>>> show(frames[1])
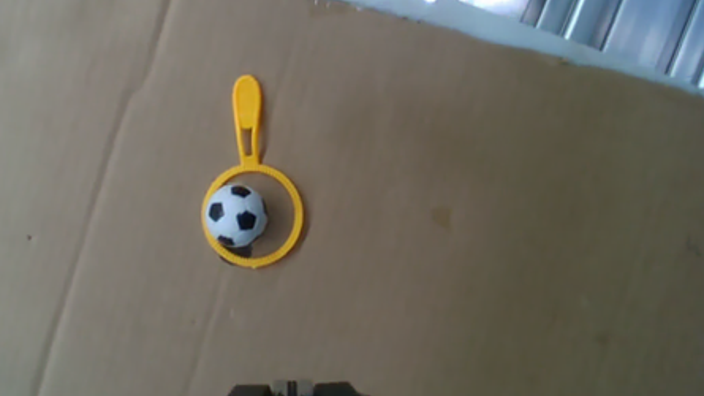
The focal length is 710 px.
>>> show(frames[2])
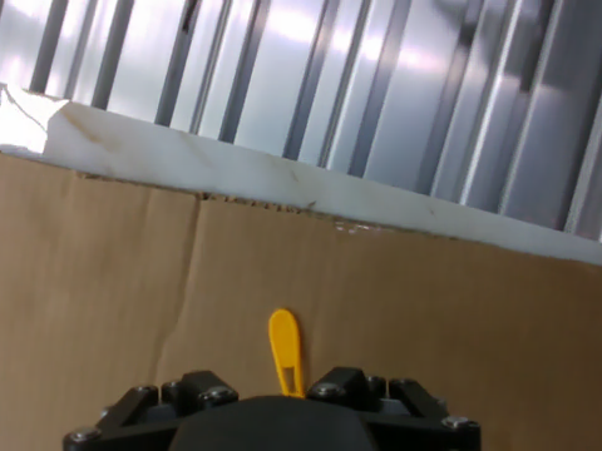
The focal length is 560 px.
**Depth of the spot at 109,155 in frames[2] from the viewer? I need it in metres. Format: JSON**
{"result_m": 0.336}

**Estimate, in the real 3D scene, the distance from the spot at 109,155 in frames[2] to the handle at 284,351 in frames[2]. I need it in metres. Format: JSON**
{"result_m": 0.155}

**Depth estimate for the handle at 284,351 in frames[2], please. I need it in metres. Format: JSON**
{"result_m": 0.322}

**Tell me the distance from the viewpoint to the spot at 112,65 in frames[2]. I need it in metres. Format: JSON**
{"result_m": 0.338}

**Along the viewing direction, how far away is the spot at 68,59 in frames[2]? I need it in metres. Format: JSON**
{"result_m": 0.339}

